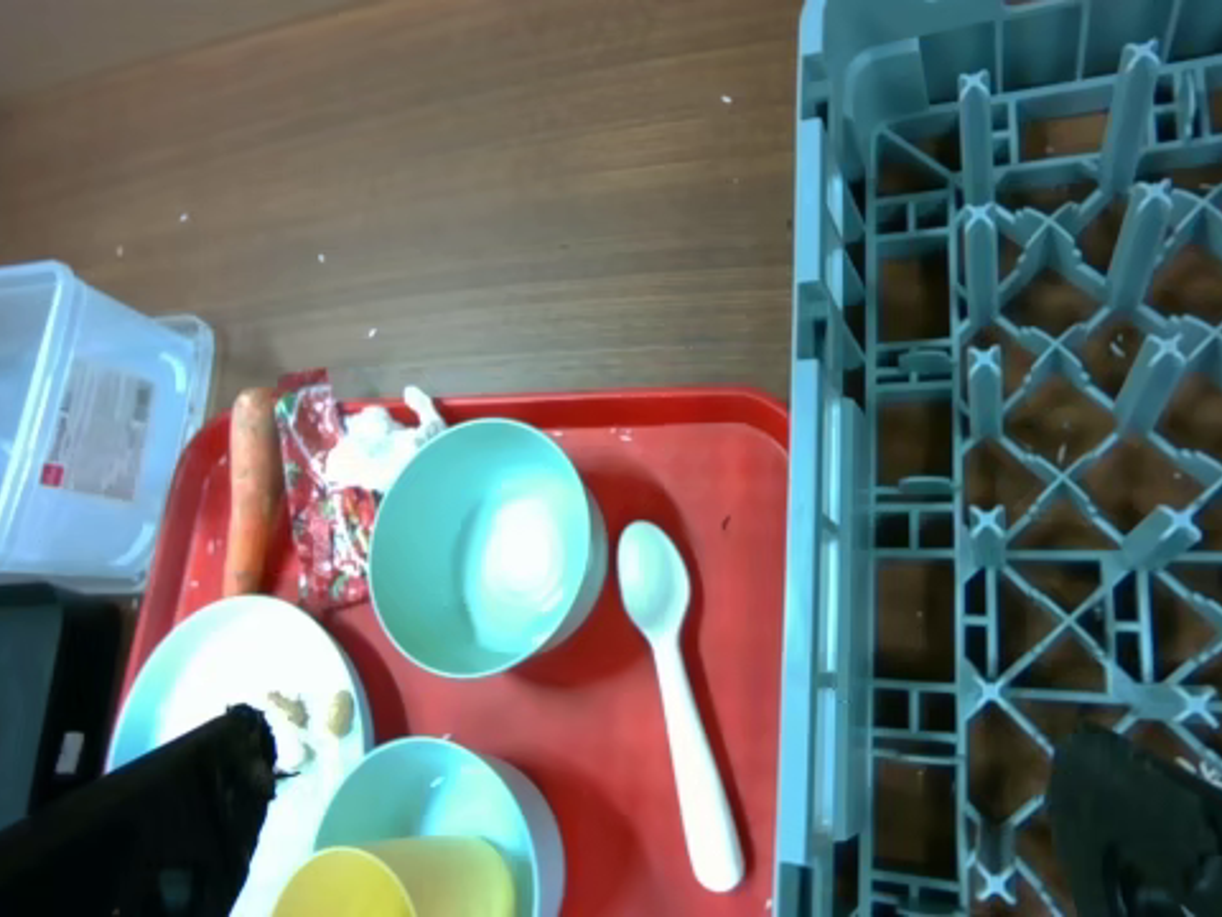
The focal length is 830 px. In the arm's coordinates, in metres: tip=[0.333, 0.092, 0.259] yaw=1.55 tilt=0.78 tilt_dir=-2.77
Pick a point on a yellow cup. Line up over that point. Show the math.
Yellow cup: at (413, 877)
Spot straight below the gripper: (890, 714)
Offset right in the picture: about -0.172 m
Offset up in the picture: about -0.060 m
Picture right, in the arm's axes = (cos(yaw), sin(yaw)) = (cos(1.55), sin(1.55)) = (0.021, 1.000)
Picture up, in the arm's axes = (-sin(yaw), cos(yaw)) = (-1.000, 0.021)
Move = offset right * picture right + offset up * picture up = -0.172 * (0.021, 1.000) + (-0.060) * (-1.000, 0.021) = (0.056, -0.173) m
New position = tip + move = (0.333, 0.092) + (0.056, -0.173) = (0.389, -0.081) m
Distance to move = sqrt(0.056^2 + (-0.173)^2) = 0.182 m
Lined up before moving (within 0.02 m)? 0.182 >= 0.02, so no
